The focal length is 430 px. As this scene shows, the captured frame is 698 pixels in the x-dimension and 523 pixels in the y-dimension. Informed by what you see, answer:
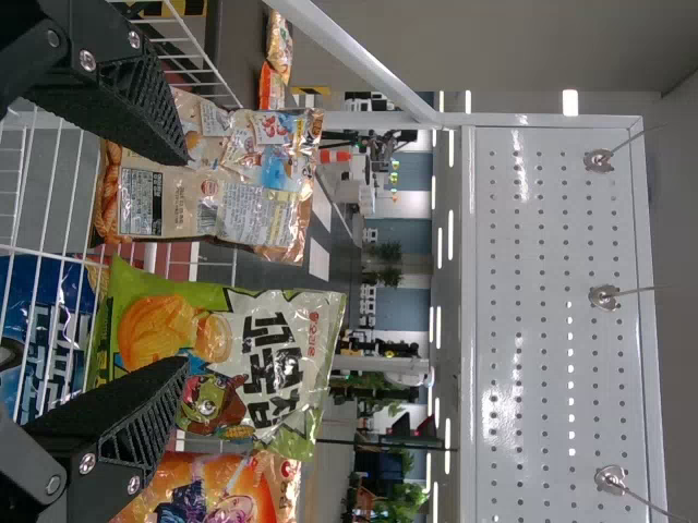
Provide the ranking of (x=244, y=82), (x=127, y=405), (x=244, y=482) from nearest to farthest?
(x=127, y=405), (x=244, y=482), (x=244, y=82)

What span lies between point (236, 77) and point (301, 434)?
105.9 cm

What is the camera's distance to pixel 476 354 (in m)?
0.43

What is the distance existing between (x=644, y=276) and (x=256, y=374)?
414 millimetres

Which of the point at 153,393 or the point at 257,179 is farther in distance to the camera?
the point at 257,179

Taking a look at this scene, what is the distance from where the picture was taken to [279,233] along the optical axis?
44.4 cm

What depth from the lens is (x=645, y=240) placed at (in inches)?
18.31

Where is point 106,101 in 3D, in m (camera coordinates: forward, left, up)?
(0.115, 0.067, 0.042)

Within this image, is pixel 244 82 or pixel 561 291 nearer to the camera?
pixel 561 291

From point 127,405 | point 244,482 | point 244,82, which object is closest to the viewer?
point 127,405

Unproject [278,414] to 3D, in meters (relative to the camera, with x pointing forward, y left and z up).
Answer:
(0.406, 0.071, -0.148)

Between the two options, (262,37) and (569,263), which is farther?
(262,37)

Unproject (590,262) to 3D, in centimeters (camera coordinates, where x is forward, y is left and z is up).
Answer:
(45.9, -25.4, -0.3)

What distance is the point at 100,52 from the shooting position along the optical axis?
0.351 feet

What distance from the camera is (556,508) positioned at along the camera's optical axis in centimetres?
40.9

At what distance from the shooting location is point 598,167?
475mm

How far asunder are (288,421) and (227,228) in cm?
19.8

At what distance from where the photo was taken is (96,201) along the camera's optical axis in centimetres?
38.7

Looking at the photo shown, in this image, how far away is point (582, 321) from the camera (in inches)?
17.58

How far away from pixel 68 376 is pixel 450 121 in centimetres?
46.8

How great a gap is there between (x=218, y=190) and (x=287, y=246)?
92mm

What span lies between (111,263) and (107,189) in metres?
0.07

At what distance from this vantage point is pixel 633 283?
45.4 cm
